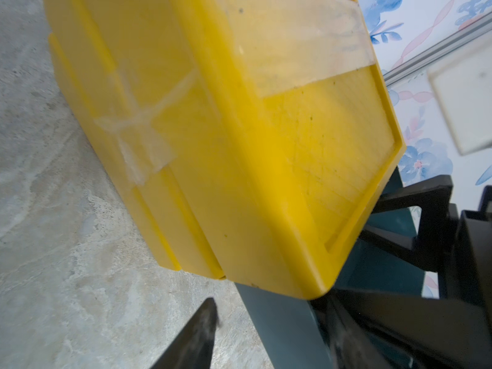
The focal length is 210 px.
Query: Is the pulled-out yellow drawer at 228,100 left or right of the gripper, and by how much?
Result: 0.013 m to the left
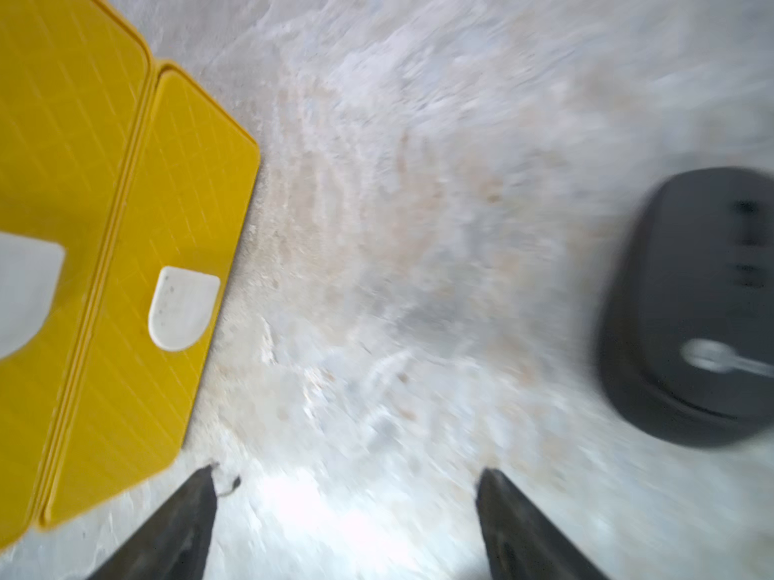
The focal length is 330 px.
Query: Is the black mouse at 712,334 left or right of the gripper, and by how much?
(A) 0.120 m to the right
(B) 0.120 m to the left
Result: (A)
